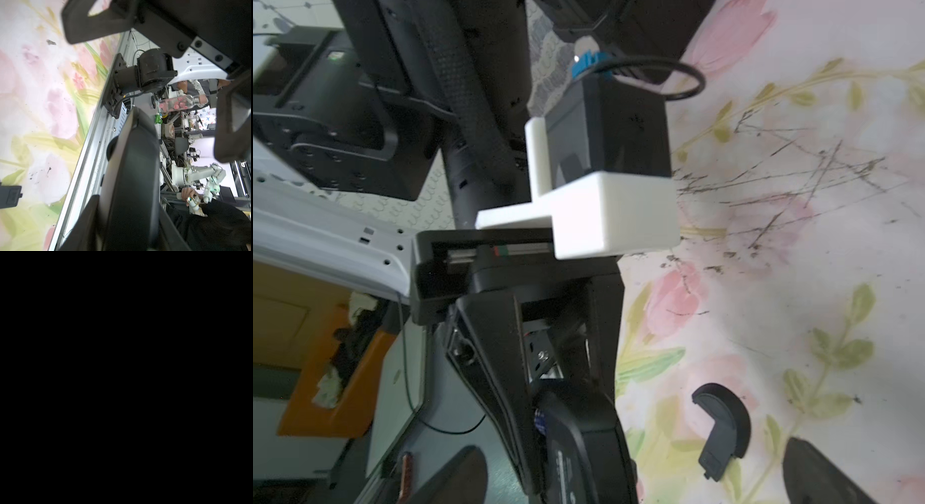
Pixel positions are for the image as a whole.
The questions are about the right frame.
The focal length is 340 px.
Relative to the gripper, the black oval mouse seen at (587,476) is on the left.
